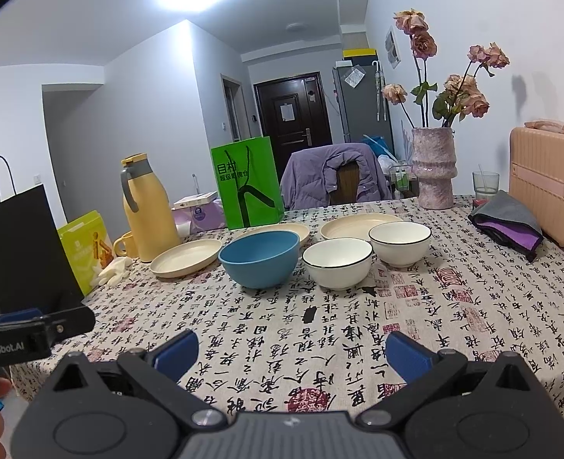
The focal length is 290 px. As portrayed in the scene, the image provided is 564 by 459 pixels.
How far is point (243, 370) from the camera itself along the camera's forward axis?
12.71 inches

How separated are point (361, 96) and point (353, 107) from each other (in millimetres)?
174

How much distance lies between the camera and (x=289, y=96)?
486.2cm

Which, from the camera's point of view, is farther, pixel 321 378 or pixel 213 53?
pixel 213 53

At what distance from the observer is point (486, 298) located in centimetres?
34.2

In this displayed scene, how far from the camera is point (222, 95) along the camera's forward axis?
11.767 feet

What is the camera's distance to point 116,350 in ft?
1.318

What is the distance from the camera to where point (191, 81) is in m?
2.841

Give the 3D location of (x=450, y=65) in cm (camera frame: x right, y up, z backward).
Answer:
(83.7, 87.6, -110.8)

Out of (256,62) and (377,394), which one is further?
(256,62)

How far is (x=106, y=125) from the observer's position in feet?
10.376

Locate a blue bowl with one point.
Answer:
[259,258]

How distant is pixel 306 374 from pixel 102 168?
4.102 metres

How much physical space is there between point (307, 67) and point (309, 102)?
0.695m

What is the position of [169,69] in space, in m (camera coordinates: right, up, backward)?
(-1.310, 1.907, -2.823)

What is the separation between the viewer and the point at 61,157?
11.272ft

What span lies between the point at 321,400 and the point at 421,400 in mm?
244

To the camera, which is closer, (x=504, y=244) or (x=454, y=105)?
(x=504, y=244)
